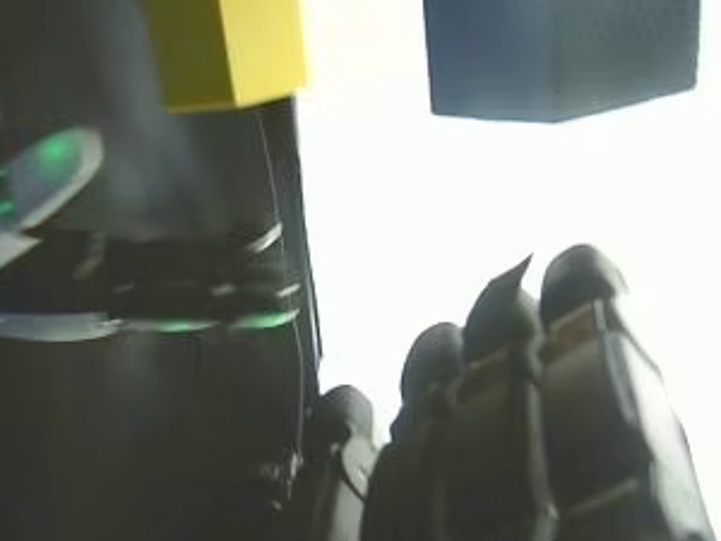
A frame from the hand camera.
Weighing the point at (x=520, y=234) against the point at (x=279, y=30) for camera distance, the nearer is the point at (x=279, y=30).
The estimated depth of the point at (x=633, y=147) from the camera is 422 mm.
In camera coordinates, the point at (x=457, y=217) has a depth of 490 mm.
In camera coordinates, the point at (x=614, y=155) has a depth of 428 mm.
